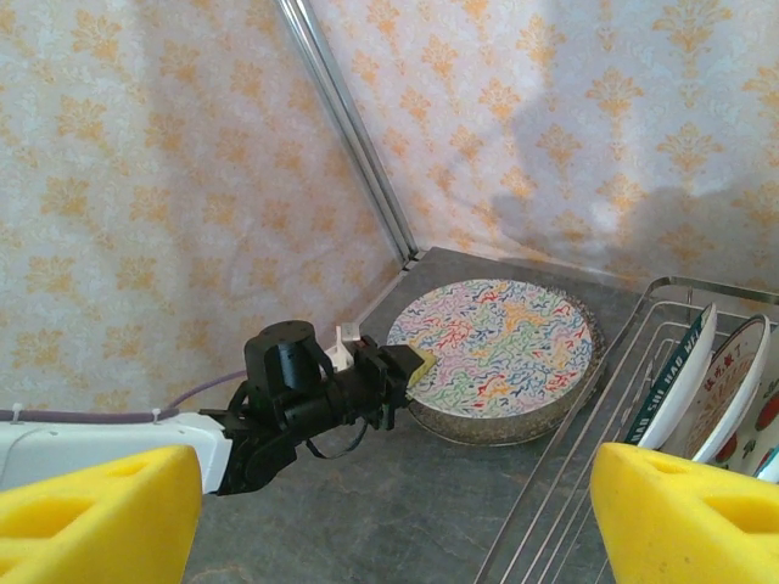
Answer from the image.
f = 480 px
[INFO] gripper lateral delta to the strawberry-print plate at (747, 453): right by 0.28 meters
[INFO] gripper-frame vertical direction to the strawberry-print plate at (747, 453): down
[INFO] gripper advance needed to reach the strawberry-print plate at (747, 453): 0.21 meters
